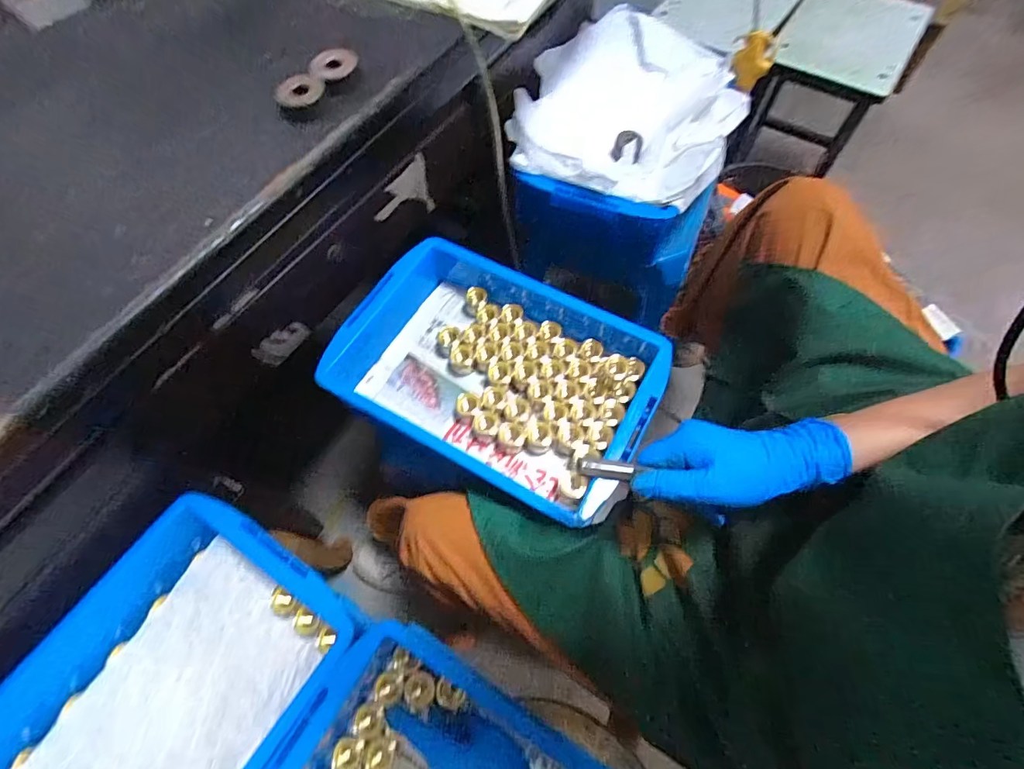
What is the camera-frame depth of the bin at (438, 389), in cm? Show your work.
Opposite edges: (359, 303), (640, 443)
True span across the line of sight ~ 38.2 cm
Span in pixels = sqrt((640 - 359)**2 + (443 - 303)**2) = 314 px
Focal length ~ 470 px
Distance = focal length * true span / span in pixels = 470 * 38.2 / 314 = 57.2 cm
